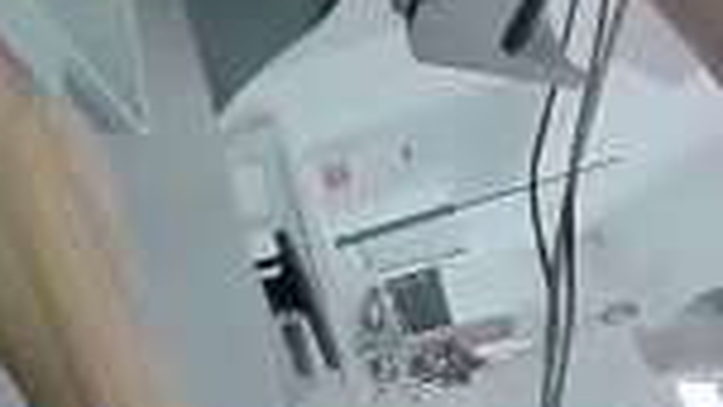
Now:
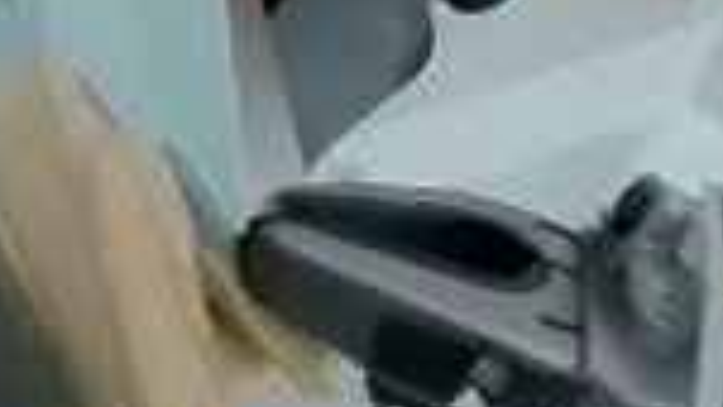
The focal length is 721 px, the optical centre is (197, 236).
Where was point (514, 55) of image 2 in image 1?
hidden
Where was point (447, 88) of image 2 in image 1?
[357, 29]
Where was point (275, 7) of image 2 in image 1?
out of view
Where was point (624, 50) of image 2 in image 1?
out of view
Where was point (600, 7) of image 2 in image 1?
out of view
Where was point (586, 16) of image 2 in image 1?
out of view
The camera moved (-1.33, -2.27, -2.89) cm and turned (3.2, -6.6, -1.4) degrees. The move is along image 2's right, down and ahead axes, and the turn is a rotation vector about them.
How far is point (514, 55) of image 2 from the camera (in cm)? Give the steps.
Match in image 1: hidden, so can't triangulate
Depth ≈ 119.9 cm
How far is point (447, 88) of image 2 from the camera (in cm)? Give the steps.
Match in image 1: (357, 29)
Lens distortion: too large to triangulate
Depth ≈ 123.3 cm
